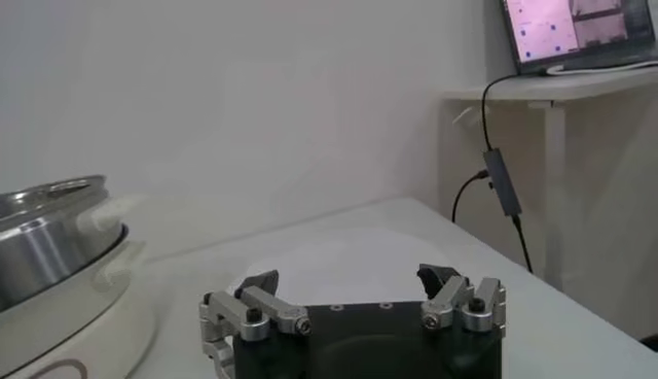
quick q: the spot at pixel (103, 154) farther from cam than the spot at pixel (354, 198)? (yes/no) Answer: no
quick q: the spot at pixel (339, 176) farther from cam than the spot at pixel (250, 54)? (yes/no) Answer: yes
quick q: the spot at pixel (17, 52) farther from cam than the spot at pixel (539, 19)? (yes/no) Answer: no
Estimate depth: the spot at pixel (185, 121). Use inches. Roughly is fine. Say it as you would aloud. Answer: twenty-six inches
